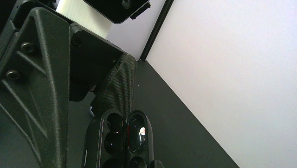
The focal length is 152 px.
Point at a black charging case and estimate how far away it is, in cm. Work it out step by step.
Pixel: (122, 140)
Edge pixels: (85, 138), (152, 138)
Span in pixels = 152 - 85 = 67 px
True span ≈ 4.6 cm
Distance from the camera = focal length · true span / span in pixels = 152 · 4.6 / 67 = 10.4 cm
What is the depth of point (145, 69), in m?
0.893
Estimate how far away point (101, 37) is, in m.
0.143
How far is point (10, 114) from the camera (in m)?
0.078
